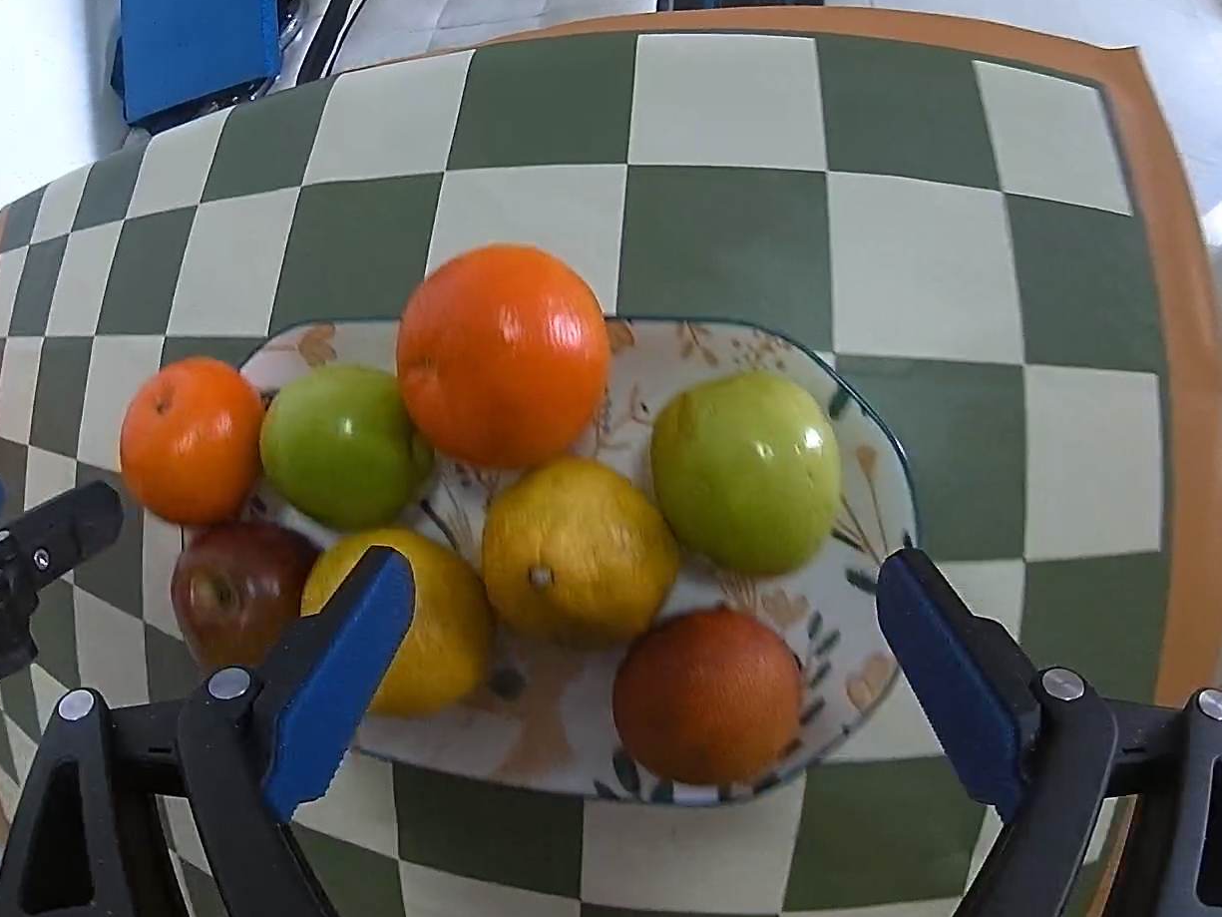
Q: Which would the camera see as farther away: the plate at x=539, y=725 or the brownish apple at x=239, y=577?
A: The plate sits farther back.
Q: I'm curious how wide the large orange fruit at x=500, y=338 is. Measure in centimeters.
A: 5.9cm, roughly.
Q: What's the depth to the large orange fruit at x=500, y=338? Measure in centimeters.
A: I'd estimate 14.9cm.
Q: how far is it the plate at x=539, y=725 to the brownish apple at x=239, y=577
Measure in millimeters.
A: approx 112mm
